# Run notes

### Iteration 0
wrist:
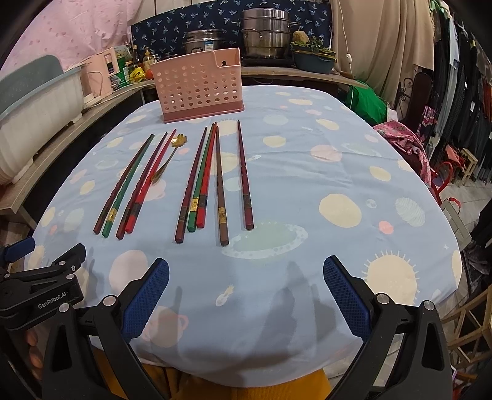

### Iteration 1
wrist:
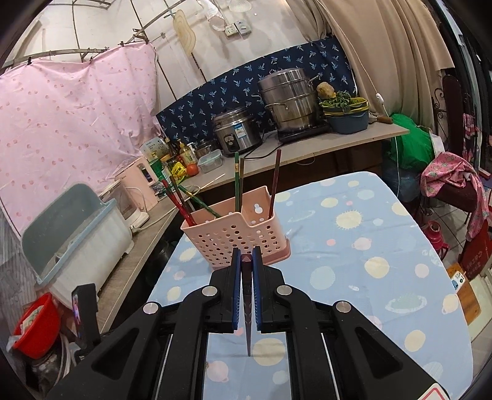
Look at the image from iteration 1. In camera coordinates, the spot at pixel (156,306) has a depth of 6.5 centimetres.
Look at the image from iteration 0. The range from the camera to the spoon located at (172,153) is 27.4 centimetres.
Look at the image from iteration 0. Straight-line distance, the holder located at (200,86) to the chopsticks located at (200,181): 24.3 centimetres.
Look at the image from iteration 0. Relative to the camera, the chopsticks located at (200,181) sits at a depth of 21.5 centimetres.
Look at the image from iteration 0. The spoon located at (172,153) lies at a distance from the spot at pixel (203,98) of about 16.0 centimetres.
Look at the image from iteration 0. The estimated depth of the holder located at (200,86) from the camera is 32.2 centimetres.
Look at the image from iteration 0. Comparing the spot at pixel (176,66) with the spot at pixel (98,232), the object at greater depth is the spot at pixel (176,66).
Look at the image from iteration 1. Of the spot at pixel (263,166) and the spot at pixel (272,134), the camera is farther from the spot at pixel (272,134).
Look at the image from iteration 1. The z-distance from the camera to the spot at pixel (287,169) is 86.0 centimetres.
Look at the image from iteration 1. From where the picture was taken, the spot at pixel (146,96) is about 107.5 centimetres away.
